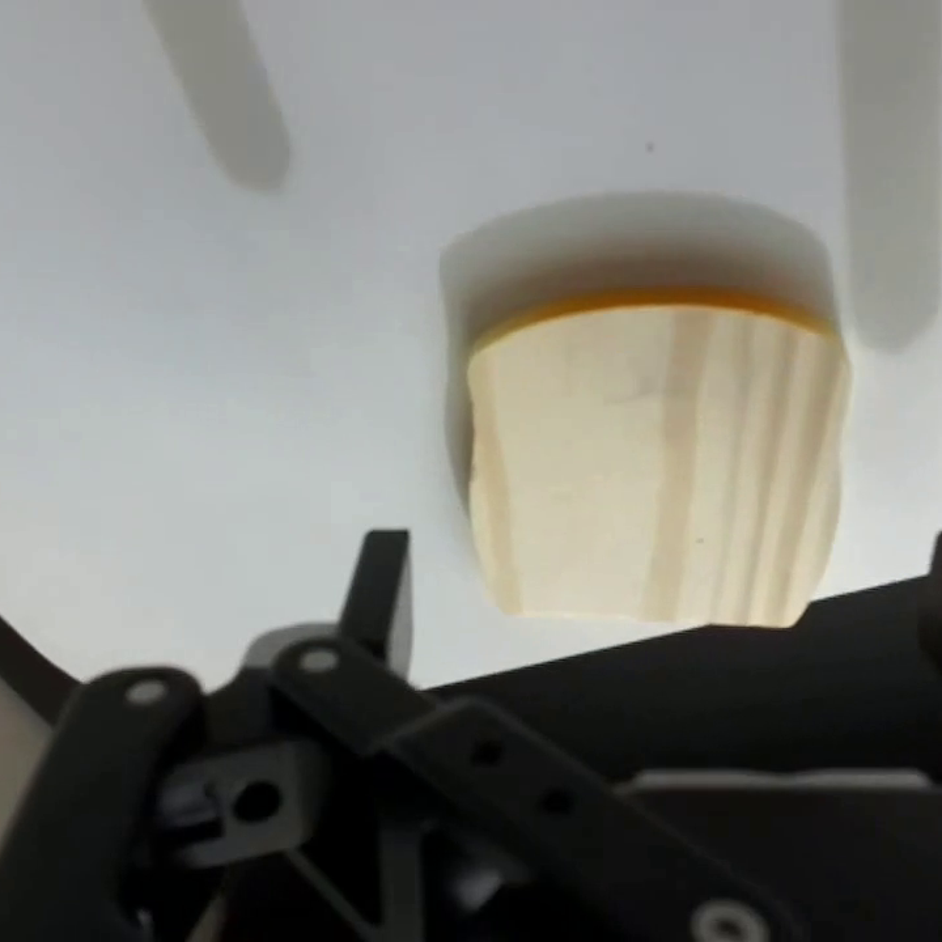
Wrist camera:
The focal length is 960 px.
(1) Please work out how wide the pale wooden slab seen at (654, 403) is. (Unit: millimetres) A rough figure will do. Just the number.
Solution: 64
